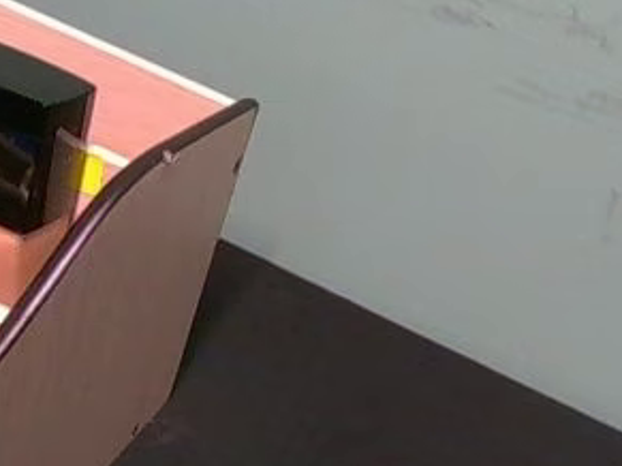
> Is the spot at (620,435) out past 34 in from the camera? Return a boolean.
False
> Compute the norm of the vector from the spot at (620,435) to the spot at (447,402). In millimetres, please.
100
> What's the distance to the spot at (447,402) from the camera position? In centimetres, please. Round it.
41
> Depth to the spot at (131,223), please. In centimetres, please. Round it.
24
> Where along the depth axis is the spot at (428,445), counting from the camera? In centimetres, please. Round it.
38
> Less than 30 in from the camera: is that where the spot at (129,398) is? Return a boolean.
True
